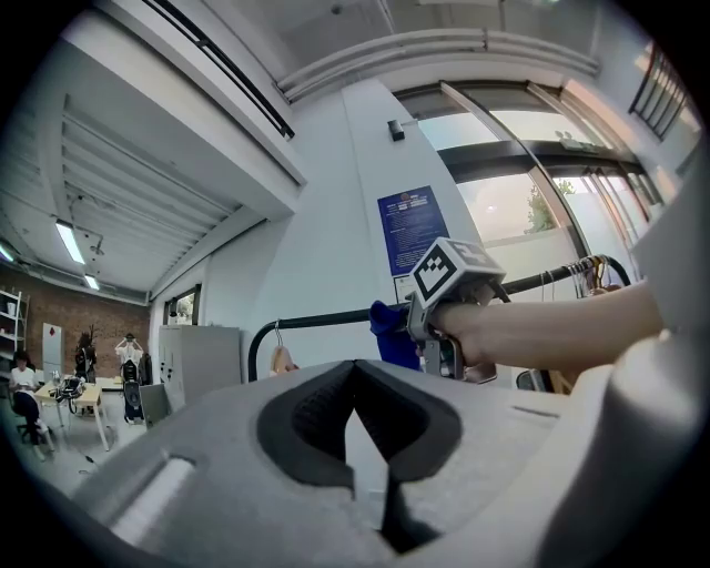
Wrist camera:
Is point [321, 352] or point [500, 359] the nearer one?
point [500, 359]
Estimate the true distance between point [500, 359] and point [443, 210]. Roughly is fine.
roughly 32 inches
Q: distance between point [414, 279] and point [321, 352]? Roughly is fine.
roughly 29 inches
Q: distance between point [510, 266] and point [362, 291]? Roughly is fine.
roughly 43 inches
